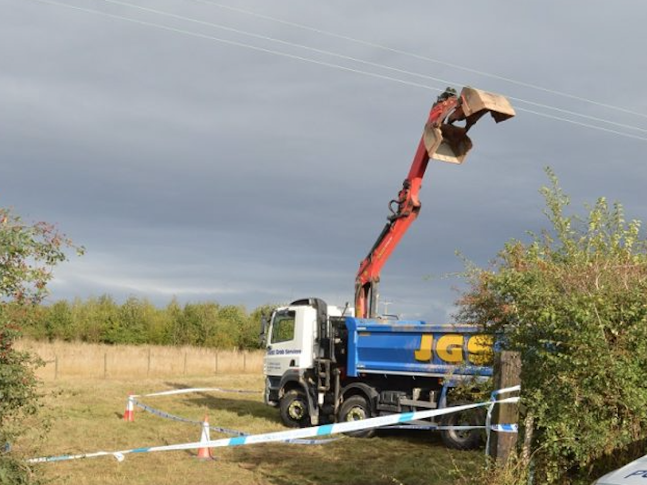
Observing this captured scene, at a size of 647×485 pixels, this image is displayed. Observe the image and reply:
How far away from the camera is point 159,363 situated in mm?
40839

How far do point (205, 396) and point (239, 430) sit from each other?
949 cm

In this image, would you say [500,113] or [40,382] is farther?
[500,113]

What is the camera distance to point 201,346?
59.1 meters

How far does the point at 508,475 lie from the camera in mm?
7397

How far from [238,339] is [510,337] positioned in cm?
5218

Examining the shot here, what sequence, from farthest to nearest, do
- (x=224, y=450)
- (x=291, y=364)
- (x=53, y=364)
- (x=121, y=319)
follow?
(x=121, y=319) → (x=53, y=364) → (x=291, y=364) → (x=224, y=450)

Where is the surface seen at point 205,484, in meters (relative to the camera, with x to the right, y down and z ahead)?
(-1.63, 3.35, 11.03)

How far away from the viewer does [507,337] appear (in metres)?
8.83

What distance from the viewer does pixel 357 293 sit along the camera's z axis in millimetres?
18196

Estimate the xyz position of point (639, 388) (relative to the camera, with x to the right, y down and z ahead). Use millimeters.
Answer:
(3162, 1465, 7944)

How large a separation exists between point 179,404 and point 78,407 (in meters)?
3.32

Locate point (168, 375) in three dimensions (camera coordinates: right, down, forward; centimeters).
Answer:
(-757, 648, 3896)

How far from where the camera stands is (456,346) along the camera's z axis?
47.9 feet

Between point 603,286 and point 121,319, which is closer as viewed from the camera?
point 603,286

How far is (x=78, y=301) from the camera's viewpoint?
2378 inches

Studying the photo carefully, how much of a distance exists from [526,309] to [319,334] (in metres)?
9.80

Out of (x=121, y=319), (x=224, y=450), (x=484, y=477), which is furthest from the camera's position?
(x=121, y=319)

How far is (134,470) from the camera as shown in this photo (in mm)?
11811

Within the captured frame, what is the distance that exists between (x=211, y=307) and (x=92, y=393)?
3538 cm

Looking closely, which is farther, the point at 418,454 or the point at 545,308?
the point at 418,454

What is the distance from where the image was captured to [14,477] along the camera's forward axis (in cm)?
739

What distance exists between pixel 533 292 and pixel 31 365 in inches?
205
